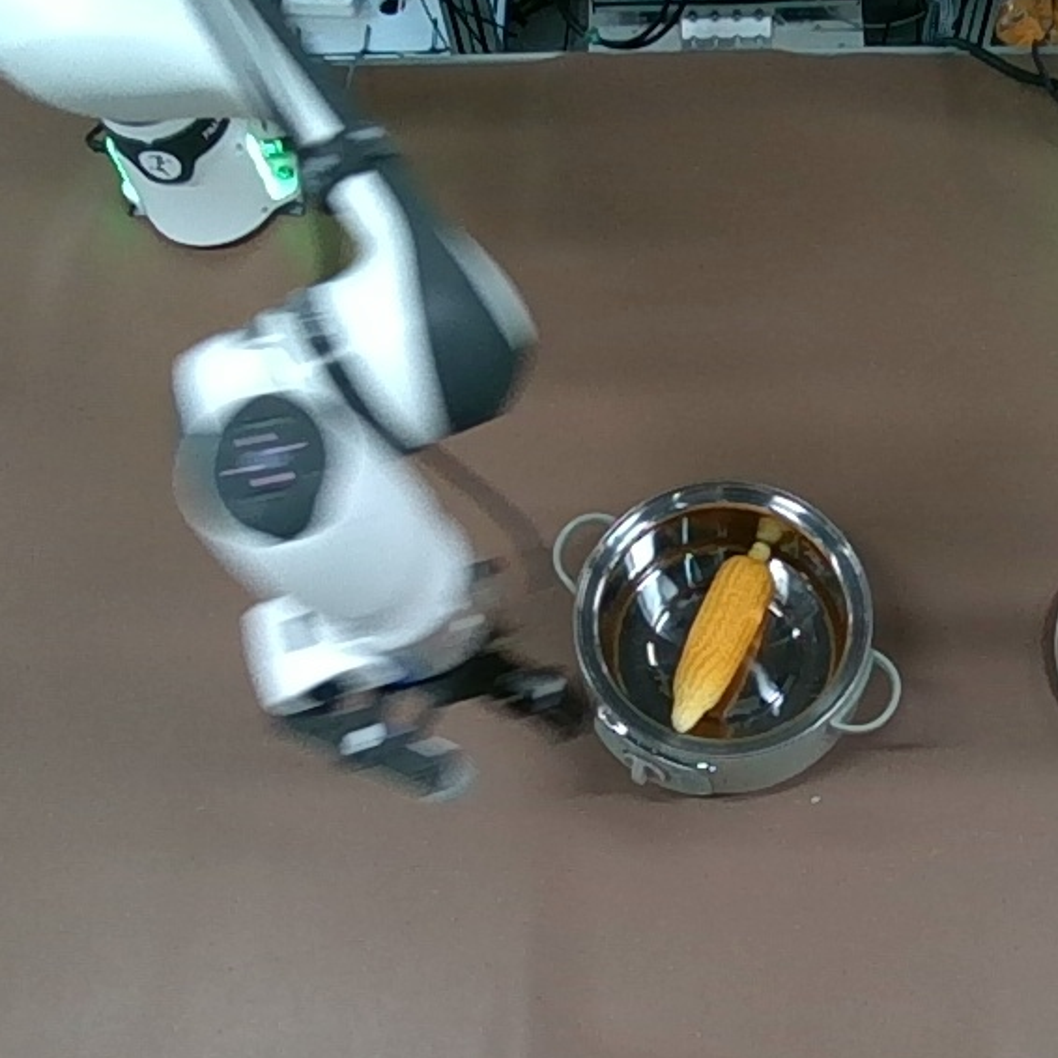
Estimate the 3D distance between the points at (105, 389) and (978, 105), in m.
0.950
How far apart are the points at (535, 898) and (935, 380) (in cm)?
62.1
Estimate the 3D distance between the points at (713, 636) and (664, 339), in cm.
37.1
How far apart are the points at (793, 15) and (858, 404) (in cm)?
132.0
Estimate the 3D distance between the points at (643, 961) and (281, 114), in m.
0.696
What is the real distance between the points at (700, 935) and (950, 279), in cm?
69.4
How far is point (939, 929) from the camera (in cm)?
102.5
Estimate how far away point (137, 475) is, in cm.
119.1
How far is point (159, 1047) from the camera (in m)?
1.008
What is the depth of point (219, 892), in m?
1.050
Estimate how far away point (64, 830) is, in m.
1.074
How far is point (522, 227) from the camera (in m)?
1.274
